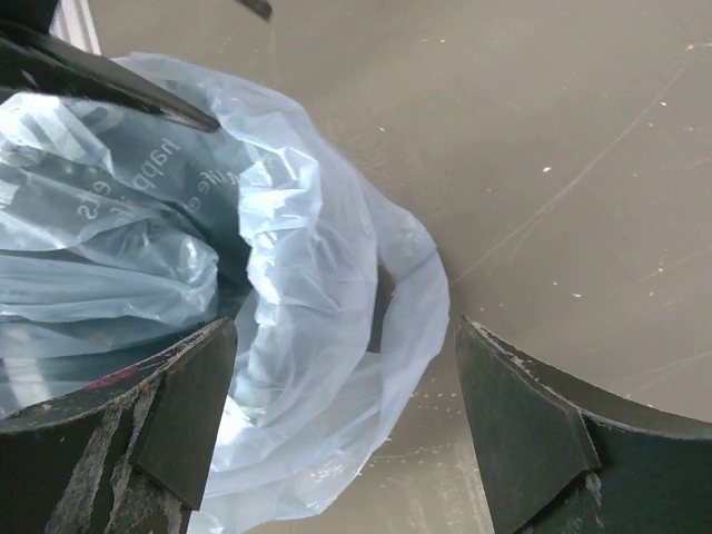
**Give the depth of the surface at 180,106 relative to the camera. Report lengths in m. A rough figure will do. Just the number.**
0.18

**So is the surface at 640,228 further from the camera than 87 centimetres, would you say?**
No.

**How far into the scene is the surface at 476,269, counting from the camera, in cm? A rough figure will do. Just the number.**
39

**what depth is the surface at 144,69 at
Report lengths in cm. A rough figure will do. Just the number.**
19

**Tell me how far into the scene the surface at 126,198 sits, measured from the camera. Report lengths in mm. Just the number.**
245

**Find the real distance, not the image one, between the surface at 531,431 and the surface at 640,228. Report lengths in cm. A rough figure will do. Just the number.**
34

